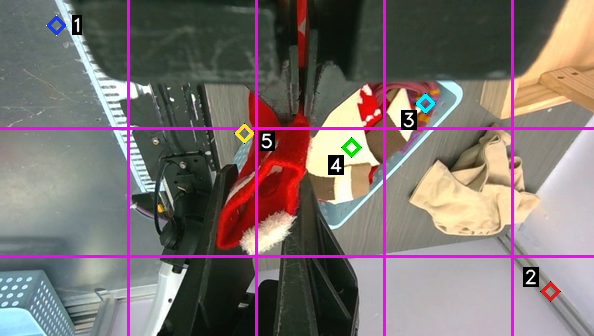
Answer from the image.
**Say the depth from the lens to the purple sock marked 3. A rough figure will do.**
43 cm

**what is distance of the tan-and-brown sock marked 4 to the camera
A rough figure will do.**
39 cm

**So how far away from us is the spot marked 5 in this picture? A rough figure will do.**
47 cm

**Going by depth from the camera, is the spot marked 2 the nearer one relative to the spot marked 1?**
no

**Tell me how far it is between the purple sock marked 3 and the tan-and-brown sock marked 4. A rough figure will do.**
14 cm

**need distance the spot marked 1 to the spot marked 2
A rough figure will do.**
105 cm

